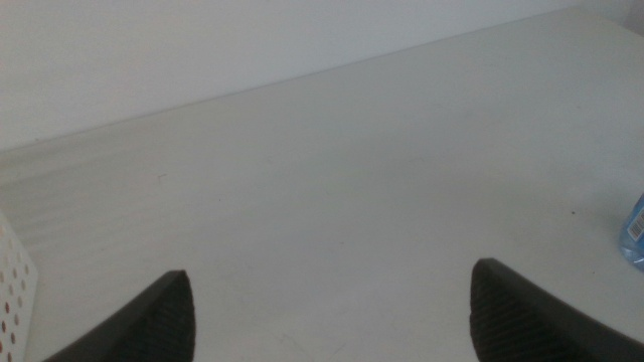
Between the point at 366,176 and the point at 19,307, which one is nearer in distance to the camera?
the point at 19,307

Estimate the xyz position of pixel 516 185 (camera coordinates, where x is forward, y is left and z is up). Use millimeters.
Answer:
(466, -199, -5)

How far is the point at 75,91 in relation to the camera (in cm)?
51.5

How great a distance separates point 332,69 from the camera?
652mm

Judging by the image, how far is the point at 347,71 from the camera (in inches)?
25.57

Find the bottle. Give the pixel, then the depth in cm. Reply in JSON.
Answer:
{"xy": [636, 233], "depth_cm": 38.7}

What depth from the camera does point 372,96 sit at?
601 millimetres

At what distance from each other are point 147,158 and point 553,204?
0.430 meters

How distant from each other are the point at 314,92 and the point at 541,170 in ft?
0.968

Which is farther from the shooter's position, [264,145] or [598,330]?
[264,145]

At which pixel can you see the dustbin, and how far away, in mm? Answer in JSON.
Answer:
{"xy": [12, 287], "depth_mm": 340}

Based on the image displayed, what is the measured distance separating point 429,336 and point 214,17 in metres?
0.409

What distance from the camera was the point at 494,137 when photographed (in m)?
0.527

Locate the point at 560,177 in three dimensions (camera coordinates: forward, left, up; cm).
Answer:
(47.3, -24.7, 0.4)

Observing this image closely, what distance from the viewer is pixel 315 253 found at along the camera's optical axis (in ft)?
1.331

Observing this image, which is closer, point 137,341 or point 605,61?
point 137,341

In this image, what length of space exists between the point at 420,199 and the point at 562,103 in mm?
263

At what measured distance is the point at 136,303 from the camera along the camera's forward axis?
0.314ft

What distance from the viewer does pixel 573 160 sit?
1.612 feet
